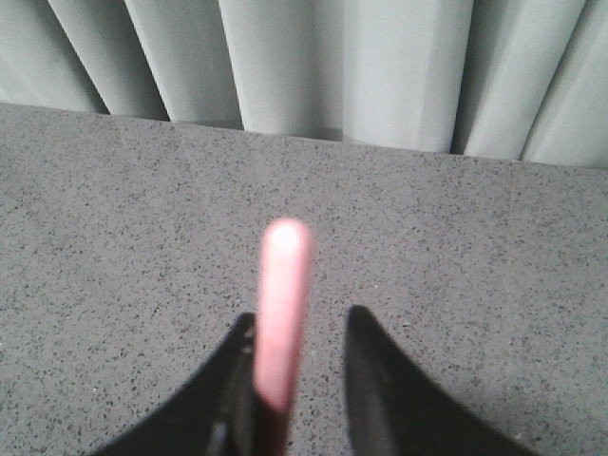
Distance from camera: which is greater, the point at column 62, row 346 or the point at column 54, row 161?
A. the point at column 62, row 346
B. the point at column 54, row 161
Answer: B
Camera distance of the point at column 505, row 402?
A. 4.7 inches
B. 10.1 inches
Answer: B
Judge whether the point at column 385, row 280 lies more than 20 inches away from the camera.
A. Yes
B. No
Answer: B
